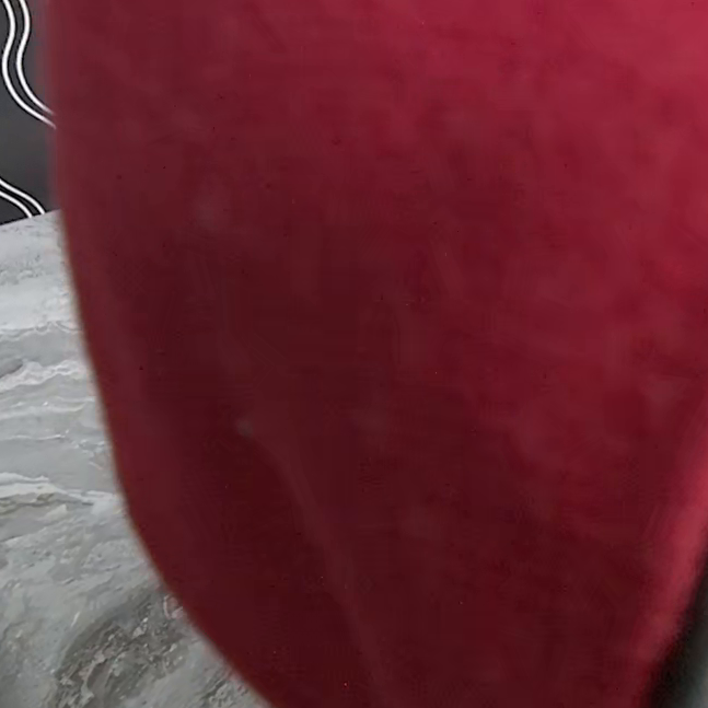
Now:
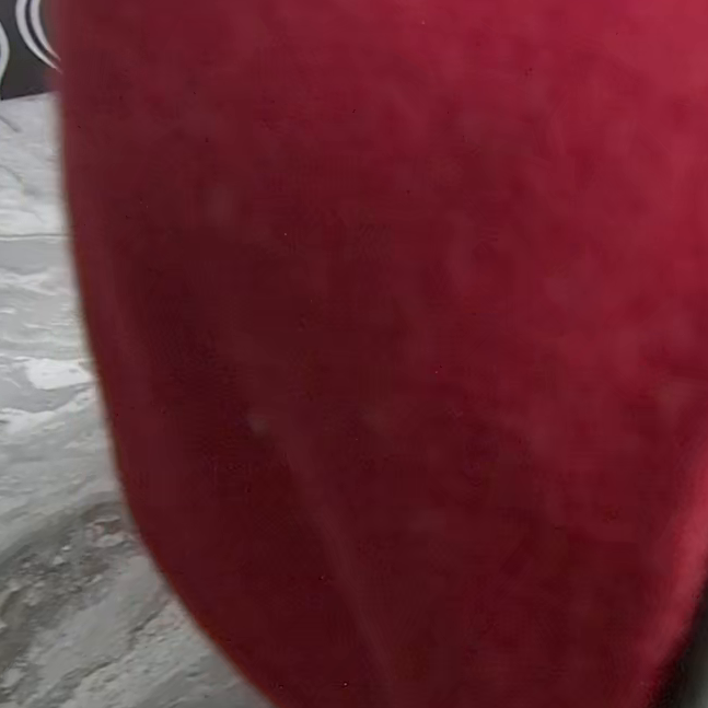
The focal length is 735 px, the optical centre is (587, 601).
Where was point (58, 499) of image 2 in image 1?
[137, 574]
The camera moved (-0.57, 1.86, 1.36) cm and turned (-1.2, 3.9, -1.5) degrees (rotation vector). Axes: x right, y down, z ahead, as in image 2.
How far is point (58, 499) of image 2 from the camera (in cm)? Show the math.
Same point in image 1: (137, 574)
Lens distortion: small, but non-square pixels can throw off triangulation
Estimated depth: about 36.1 cm
